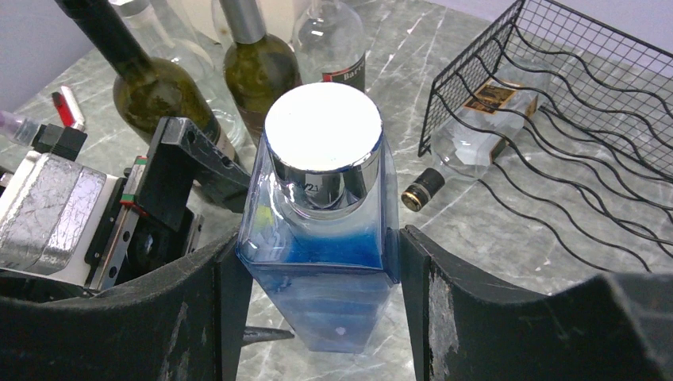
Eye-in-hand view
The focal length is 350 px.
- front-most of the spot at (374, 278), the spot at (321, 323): The spot at (374, 278).
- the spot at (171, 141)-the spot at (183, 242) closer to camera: The spot at (171, 141).
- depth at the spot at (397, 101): 54 cm.
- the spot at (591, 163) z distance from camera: 47 cm.
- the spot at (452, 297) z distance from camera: 8 cm.
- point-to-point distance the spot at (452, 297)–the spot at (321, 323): 12 cm.
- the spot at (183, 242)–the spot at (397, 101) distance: 40 cm.
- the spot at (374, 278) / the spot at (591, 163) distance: 50 cm.
